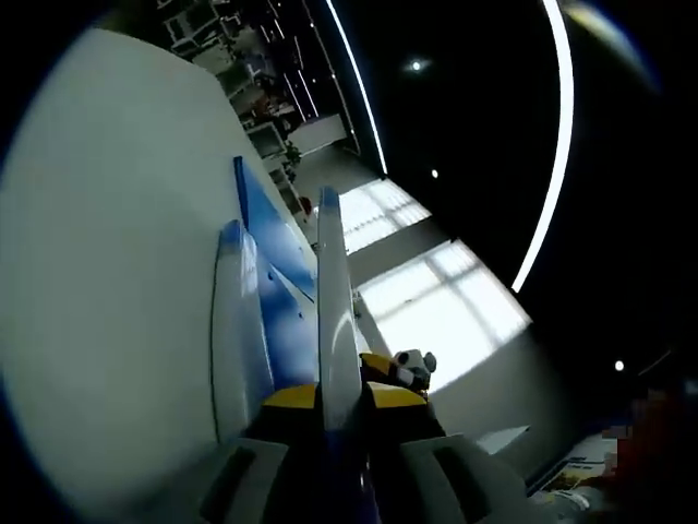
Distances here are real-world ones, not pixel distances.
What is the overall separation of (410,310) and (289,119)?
113.44 inches

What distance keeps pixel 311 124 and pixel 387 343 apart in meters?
5.861

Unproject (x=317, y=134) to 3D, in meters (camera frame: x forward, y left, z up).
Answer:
(5.602, 0.819, 4.050)

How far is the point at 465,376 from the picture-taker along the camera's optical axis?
2133mm

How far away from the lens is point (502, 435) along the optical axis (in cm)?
99.9

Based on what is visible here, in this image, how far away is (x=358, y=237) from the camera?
4.101 meters

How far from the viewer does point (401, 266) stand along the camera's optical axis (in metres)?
3.353

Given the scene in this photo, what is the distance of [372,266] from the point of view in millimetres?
3545

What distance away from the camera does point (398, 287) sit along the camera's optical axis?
316.7cm

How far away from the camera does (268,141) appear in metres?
2.116

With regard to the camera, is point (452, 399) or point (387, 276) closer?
point (452, 399)

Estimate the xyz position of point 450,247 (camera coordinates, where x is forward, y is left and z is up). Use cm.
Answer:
(328.5, -161.0, 47.0)

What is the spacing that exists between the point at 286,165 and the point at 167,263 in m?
3.786

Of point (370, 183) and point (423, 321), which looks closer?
point (423, 321)

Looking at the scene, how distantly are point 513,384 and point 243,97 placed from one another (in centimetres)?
441.4

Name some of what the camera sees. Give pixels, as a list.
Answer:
- pale expanse (109, 273)

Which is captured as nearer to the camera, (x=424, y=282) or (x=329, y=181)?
(x=424, y=282)

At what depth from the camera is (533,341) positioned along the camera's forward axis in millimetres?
2014
